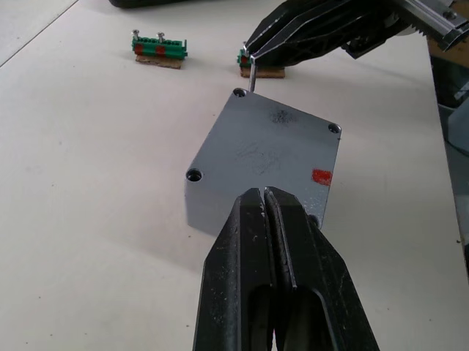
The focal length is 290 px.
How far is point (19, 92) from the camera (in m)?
0.227
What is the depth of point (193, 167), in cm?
14.5
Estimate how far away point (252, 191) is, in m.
0.091
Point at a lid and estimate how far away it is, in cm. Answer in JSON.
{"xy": [267, 157], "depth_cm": 15.5}
